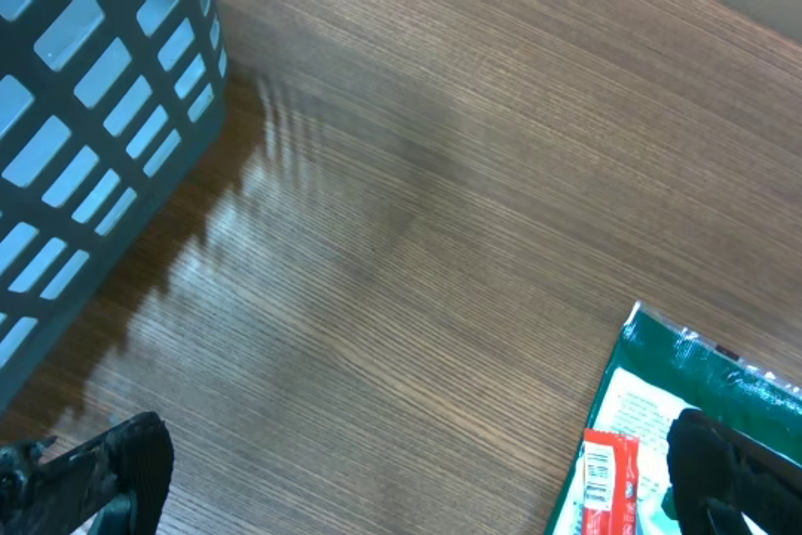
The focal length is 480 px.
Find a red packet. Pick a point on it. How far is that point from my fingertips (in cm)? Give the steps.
Where the fingertips would meet: pixel (418, 439), depth ≈ 9.5 cm
Red packet: pixel (611, 474), depth ≈ 27.3 cm
Ahead = object depth - fingertip depth = 27.3 - 9.5 = 17.8 cm
Right of the fingertips ≈ 10.8 cm
Down from the fingertips ≈ 8.4 cm
Total distance = √(ahead² + right² + down²) = √(17.8² + 10.8² + 8.4²) = 22.5 cm
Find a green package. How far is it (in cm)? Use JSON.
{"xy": [670, 372], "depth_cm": 29.3}
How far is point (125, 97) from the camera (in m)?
0.199
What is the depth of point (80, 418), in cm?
25.7
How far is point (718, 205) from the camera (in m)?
0.331
